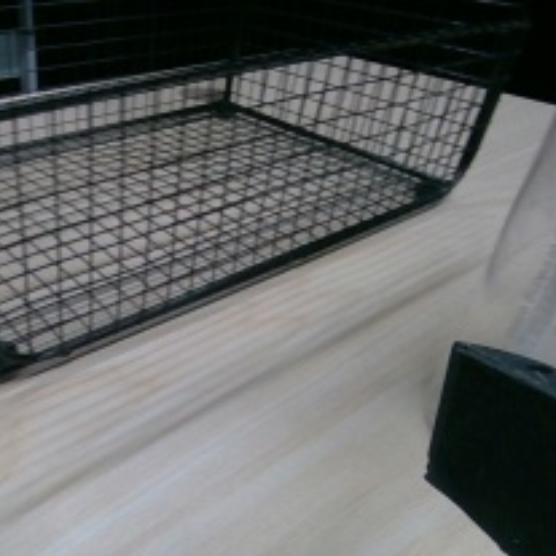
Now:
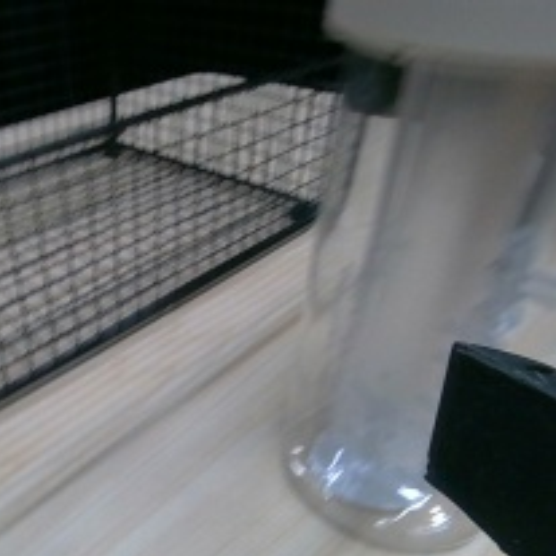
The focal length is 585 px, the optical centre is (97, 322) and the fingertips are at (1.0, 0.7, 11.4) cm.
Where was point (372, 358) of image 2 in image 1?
out of view
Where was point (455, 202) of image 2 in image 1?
out of view
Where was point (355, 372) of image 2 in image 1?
out of view
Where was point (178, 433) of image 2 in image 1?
[315, 379]
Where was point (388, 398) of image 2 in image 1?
out of view
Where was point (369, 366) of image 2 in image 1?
out of view
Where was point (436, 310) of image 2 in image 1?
out of view
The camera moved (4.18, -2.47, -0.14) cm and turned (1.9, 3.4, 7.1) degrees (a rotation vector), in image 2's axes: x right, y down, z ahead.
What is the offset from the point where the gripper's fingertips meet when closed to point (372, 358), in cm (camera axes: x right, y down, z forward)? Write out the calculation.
In image 1: out of view, so can't triangulate
Estimated depth ≈ 16.0 cm
Right of the camera = (x − centre x) × depth ÷ focal length = (372 − 97) × 16.0 ÷ 585 = 7.5 cm
Down from the camera = (y − centre y) × depth ÷ focal length = (358 − 322) × 16.0 ÷ 585 = 1.0 cm
From the fingertips = (right, down, depth) − fingertips = (7.5, 1.0, 16.0) − (1.0, 0.7, 11.4) = (6.5, 0.3, 4.6) cm
If I closed now, would that point be between the fingertips? no
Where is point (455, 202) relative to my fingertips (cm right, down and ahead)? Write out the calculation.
In image 1: out of view, so can't triangulate
Estimated depth ≈ 12.7 cm
Right of the camera = (x − centre x) × depth ÷ focal length = (455 − 97) × 12.7 ÷ 585 = 7.8 cm
Down from the camera = (y − centre y) × depth ÷ focal length = (202 − 322) × 12.7 ÷ 585 = -2.6 cm
From the fingertips = (right, down, depth) − fingertips = (7.8, -2.6, 12.7) − (1.0, 0.7, 11.4) = (6.8, -3.3, 1.3) cm
If I closed now, would that point be between the fingertips? no
